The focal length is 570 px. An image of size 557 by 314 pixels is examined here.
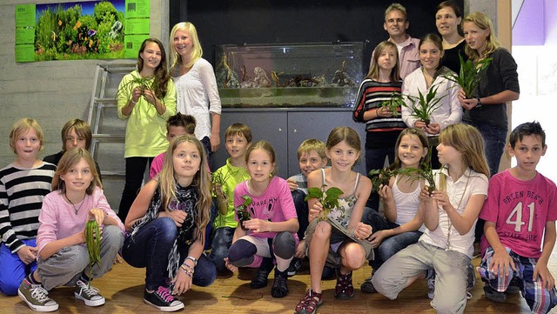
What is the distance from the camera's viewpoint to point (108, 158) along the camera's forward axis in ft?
18.7

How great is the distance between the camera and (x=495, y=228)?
304 centimetres

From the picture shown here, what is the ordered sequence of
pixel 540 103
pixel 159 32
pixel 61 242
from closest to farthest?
pixel 61 242
pixel 159 32
pixel 540 103

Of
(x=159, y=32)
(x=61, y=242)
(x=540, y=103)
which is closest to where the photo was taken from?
(x=61, y=242)

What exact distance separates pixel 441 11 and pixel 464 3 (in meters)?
1.40

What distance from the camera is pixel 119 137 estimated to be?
17.9 ft

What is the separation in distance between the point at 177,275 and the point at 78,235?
1.79 ft

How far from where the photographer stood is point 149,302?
2.99 meters

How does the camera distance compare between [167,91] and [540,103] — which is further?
[540,103]

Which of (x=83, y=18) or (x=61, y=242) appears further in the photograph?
(x=83, y=18)

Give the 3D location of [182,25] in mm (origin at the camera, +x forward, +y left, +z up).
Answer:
(4215, 712, 973)

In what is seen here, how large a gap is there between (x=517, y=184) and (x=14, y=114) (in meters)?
5.00

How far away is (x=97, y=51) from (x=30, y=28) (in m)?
0.79

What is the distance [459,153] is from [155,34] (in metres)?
3.54

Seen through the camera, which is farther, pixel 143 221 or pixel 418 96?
pixel 418 96

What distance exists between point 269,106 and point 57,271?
10.5 feet

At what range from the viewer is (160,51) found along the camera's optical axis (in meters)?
4.29

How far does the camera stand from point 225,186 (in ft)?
12.5

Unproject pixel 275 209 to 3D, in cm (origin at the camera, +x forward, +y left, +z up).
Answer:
(335, 2, -31)

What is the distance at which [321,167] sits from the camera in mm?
3984

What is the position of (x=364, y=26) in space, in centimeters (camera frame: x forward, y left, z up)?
(617, -93, 141)

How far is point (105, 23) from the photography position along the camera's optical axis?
18.7ft

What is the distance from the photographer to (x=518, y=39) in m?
9.84
